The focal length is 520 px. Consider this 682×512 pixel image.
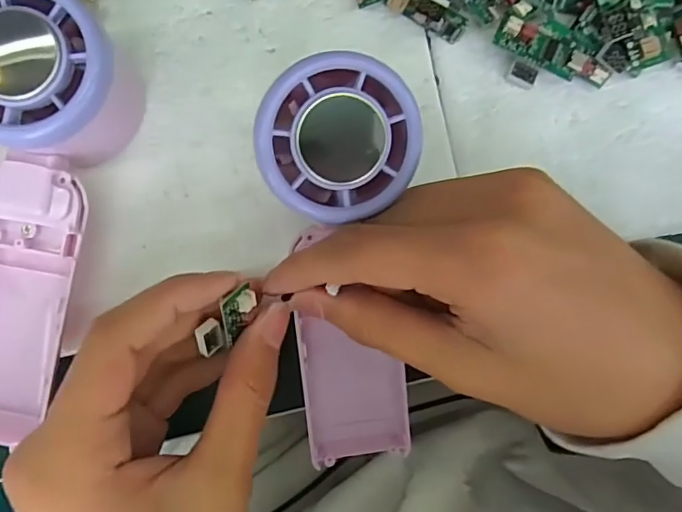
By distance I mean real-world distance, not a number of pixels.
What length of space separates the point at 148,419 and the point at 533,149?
0.651 feet

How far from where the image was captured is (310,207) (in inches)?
6.84

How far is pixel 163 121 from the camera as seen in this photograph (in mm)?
217

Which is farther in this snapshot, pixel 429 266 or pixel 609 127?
pixel 609 127

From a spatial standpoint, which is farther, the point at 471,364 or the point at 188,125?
the point at 188,125

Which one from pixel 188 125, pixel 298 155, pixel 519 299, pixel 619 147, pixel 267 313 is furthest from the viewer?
pixel 619 147

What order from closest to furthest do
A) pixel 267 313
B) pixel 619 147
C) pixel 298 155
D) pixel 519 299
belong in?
pixel 519 299 < pixel 298 155 < pixel 267 313 < pixel 619 147

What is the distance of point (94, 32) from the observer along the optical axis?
16.4 centimetres

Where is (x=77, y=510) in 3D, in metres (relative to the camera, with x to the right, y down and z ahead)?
(-0.075, 0.071, 0.146)

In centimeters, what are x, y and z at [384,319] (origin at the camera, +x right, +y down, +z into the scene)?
(1.5, 2.2, 18.3)

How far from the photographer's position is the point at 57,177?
182mm

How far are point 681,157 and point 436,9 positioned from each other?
5.21 inches

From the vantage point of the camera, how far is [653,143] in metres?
0.24

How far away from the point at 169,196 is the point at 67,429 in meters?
0.10

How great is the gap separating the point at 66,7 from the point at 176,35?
63mm

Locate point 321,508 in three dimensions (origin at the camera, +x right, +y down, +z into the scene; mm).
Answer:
(-13, 150, 319)

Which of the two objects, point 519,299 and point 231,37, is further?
point 231,37

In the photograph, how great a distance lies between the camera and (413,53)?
0.23 metres

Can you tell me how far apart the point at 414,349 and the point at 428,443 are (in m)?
0.17

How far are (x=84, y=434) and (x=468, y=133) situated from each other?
190 mm

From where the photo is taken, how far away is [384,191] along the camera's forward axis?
176 mm

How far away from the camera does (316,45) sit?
22.7 cm

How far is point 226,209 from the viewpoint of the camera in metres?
0.22
